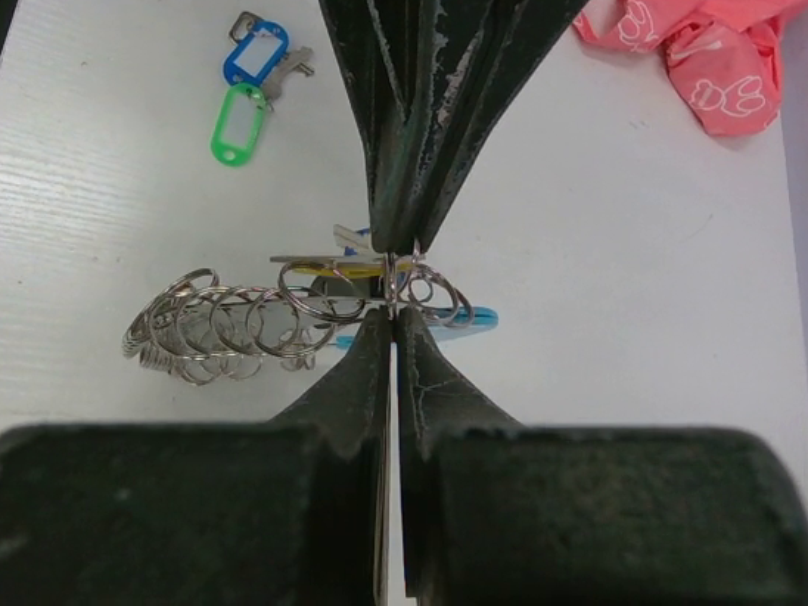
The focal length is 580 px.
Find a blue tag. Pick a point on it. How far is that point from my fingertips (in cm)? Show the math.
Where the fingertips would meet: pixel (396, 319), depth: about 14.9 cm
Blue tag: pixel (261, 49), depth: about 32.6 cm
Forward = object depth - fingertip depth = 32.6 - 14.9 = 17.7 cm
Right of the fingertips: about -7.9 cm
Down from the fingertips: about -13.3 cm
Distance = sqrt(forward^2 + right^2 + down^2) = sqrt(17.7^2 + (-7.9)^2 + (-13.3)^2) = 23.5 cm
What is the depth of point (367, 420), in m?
0.08
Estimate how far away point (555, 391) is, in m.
0.40
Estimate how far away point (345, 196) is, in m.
0.34
